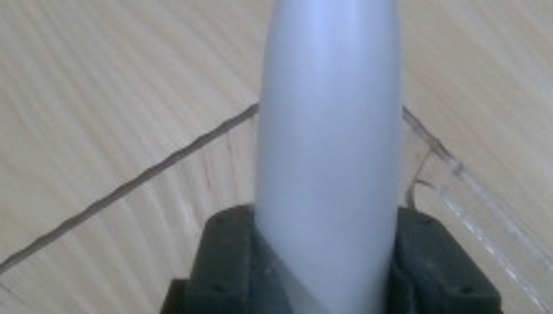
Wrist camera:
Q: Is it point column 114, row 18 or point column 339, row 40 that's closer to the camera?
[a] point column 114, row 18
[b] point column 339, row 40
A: b
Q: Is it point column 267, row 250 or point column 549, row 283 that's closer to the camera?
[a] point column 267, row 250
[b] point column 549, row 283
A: a
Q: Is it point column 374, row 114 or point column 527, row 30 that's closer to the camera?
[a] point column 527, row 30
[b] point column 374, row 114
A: b
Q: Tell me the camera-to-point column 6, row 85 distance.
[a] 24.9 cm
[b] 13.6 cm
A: a
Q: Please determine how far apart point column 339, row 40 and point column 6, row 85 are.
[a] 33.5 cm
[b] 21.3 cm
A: b
